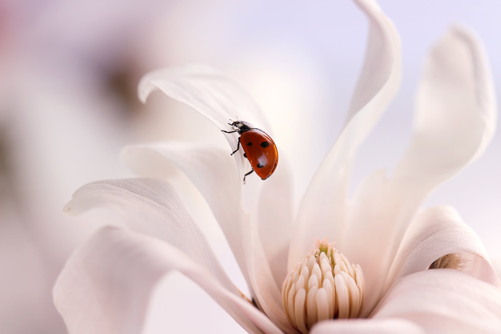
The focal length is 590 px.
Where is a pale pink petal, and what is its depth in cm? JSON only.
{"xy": [425, 156], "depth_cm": 7.3}
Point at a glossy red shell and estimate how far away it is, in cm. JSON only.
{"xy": [260, 151], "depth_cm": 6.6}
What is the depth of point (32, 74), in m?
0.091
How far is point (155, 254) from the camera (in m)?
0.050
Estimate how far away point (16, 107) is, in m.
0.088
